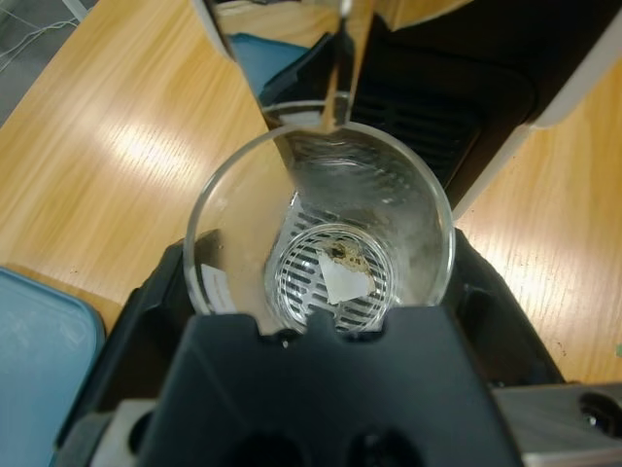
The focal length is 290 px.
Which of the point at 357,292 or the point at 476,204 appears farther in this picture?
the point at 476,204

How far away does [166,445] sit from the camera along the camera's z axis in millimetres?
41

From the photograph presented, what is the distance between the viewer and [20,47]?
5.091 ft

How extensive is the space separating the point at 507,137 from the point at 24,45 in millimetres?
2552

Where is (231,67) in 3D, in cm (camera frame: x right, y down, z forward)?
(-7.3, -15.8, 24.7)

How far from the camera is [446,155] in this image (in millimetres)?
92

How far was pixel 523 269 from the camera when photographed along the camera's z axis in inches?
6.66

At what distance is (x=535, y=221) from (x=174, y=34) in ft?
1.115

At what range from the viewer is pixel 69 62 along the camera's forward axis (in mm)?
282

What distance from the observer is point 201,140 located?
0.229 metres

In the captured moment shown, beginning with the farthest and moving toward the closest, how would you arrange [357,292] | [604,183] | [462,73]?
[604,183]
[357,292]
[462,73]

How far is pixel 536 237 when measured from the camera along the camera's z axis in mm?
173

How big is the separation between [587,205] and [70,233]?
36.0cm

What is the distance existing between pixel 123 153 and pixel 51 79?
14.6 centimetres

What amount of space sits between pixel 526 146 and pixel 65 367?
33.9 cm

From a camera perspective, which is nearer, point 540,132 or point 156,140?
point 540,132

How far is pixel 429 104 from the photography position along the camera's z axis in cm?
7.8

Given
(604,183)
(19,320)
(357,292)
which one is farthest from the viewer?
(19,320)

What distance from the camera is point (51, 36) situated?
1.527 m

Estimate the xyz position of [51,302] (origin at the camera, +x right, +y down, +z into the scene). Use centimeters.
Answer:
(-19.1, 3.6, 20.3)

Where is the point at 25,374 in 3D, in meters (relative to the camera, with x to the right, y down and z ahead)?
(-0.200, 0.083, 0.191)

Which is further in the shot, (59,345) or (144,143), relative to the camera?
(144,143)

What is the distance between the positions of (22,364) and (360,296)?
23.7 cm
